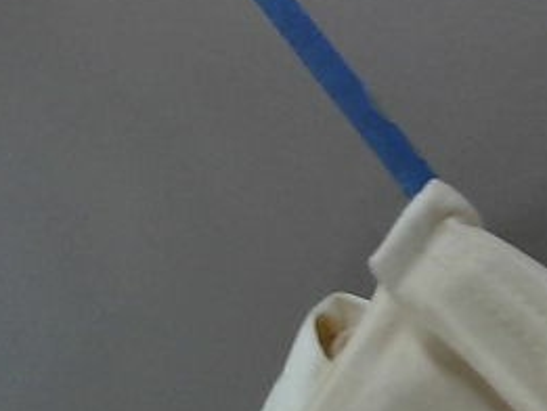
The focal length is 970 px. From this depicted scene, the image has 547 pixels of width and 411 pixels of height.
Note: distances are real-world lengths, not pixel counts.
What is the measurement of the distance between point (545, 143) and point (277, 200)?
3.12 inches

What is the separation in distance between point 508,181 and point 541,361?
0.206 ft

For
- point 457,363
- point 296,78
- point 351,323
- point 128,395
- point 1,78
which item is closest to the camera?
point 457,363

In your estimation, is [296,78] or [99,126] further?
[99,126]

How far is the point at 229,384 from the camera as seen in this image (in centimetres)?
28.8

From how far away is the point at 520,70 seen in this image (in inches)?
9.95

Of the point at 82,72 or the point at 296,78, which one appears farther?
the point at 82,72

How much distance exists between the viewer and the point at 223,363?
29.0 cm

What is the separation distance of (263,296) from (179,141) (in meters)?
0.055

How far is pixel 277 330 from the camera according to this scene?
11.12 inches

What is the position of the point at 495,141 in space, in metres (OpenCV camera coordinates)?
(0.059, -0.017, 0.255)

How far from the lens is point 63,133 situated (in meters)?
0.321

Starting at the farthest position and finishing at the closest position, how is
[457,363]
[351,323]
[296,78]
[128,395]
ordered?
[128,395] → [296,78] → [351,323] → [457,363]

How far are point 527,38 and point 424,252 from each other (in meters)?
0.071

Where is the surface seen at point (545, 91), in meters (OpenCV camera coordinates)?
(0.071, -0.030, 0.249)

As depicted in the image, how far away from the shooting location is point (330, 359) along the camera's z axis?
24.2 centimetres

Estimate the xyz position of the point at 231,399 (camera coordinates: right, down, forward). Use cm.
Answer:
(-1.2, 5.5, 28.8)

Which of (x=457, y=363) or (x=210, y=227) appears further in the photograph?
(x=210, y=227)

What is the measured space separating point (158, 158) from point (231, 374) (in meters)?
0.069

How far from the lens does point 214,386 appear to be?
0.953 feet

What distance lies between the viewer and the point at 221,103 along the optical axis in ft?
0.966

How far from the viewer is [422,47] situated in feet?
0.871
